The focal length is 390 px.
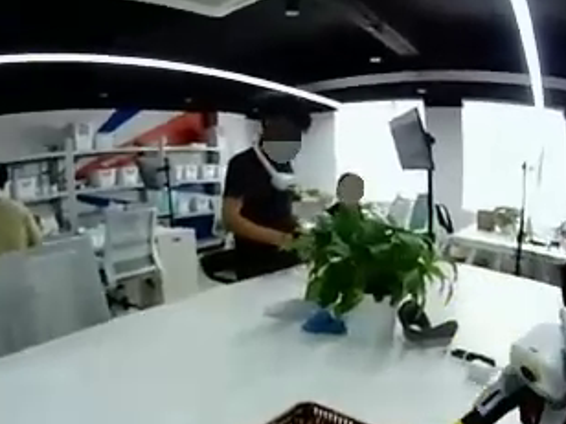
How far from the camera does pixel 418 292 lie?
0.848m

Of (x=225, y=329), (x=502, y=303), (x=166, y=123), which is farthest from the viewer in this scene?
(x=166, y=123)

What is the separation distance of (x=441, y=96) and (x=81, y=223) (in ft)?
16.107

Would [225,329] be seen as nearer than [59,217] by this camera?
Yes

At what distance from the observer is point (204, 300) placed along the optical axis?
1236mm

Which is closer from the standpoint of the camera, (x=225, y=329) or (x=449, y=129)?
(x=225, y=329)

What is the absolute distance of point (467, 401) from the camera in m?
0.628

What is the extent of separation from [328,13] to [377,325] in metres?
3.285

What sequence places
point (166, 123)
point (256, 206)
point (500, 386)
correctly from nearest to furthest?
1. point (500, 386)
2. point (256, 206)
3. point (166, 123)

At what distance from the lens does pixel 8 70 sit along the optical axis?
3277 mm

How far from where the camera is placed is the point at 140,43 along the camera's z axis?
3482mm

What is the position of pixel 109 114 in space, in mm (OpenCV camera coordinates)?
(-2157, -1398, 4655)

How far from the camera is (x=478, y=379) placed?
0.700 m

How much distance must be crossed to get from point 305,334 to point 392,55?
13.948ft

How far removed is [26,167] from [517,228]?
5344 mm

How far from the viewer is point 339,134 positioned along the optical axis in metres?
5.864

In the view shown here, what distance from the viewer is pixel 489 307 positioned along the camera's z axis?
1198 millimetres

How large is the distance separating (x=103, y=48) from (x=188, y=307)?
3.267 metres

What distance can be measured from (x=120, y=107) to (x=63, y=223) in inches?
65.46

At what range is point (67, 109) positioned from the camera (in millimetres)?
4110

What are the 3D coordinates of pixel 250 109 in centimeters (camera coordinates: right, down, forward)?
(-44.5, -163.4, 596.3)

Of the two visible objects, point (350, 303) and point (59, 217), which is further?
point (59, 217)

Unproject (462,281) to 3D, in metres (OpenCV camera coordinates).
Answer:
(0.764, 0.244, 1.512)
